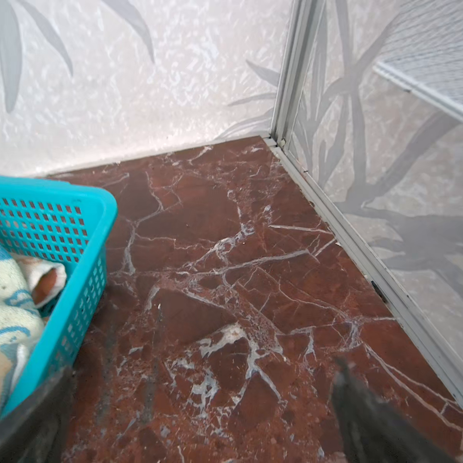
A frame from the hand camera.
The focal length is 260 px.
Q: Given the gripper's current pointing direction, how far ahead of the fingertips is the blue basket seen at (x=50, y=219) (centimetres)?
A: 20.1
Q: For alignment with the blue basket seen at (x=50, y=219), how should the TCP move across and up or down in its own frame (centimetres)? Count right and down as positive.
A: -15.9, 2.8
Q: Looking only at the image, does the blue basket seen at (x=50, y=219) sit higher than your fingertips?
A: yes
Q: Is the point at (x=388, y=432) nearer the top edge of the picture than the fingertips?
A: no
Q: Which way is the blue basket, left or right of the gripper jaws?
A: left
